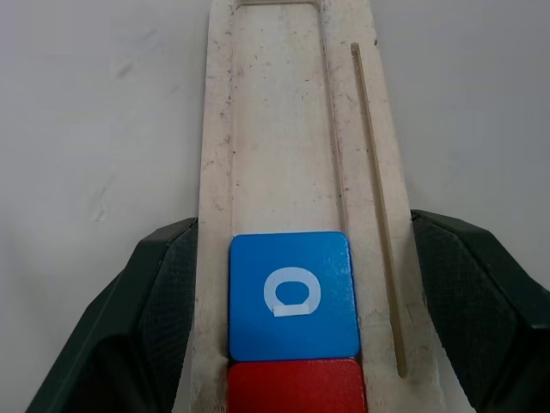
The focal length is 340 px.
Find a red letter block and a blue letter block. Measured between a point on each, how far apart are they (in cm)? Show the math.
Red letter block: pixel (296, 386), depth ≈ 7.8 cm
Blue letter block: pixel (295, 295), depth ≈ 8.7 cm
Difference across the image ≈ 1.9 cm
Depth difference = 8.7 - 7.8 = 0.9 cm
Total distance = √(difference across the image² + depth difference²) = √(1.9² + 0.9²) = 2.1 cm
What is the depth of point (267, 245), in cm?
9.2
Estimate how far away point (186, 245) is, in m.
0.089
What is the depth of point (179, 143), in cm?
11.5
